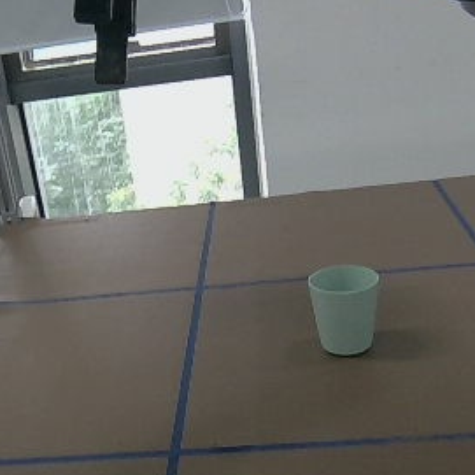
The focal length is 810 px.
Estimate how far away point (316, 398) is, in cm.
84.6
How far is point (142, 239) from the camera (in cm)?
137.5
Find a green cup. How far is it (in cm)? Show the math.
Position in the image: (344, 290)
Opposite edges: (344, 265), (344, 354)
Size in pixels = 354 - 265 = 89 px
Real size ≈ 10.5 cm
Distance = focal length * real size / size in pixels = 810 * 10.5 / 89 = 95.6 cm
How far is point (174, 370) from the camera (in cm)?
94.0
